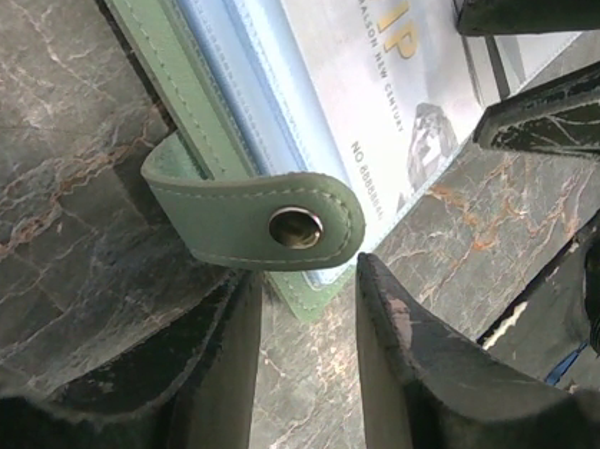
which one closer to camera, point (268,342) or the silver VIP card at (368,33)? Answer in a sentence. In the depth comparison of point (268,342) and the silver VIP card at (368,33), the closer one is the silver VIP card at (368,33).
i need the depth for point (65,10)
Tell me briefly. In camera coordinates, point (65,10) has a depth of 10.8 cm.
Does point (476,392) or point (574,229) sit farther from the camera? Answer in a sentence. Comparing point (574,229) and point (476,392), the more distant object is point (574,229).
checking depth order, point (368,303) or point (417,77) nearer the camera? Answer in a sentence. Between point (368,303) and point (417,77), the one more in the foreground is point (368,303).
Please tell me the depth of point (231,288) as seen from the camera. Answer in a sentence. From the look of it, point (231,288) is 11.8 cm from the camera.
